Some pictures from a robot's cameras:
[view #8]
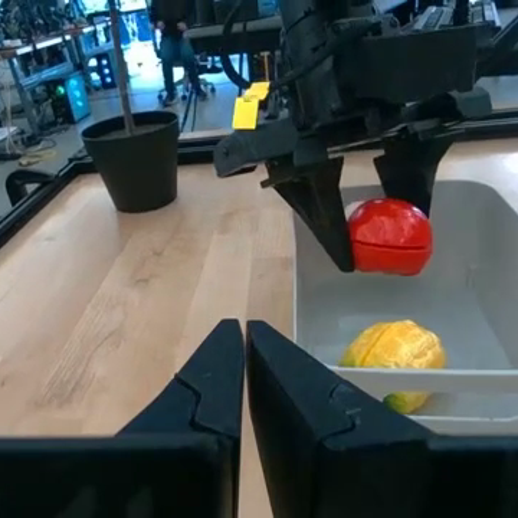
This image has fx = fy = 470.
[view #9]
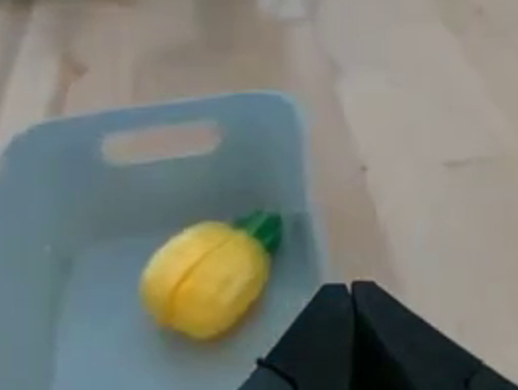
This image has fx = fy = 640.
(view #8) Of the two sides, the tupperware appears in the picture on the right.
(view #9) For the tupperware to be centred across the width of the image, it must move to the right.
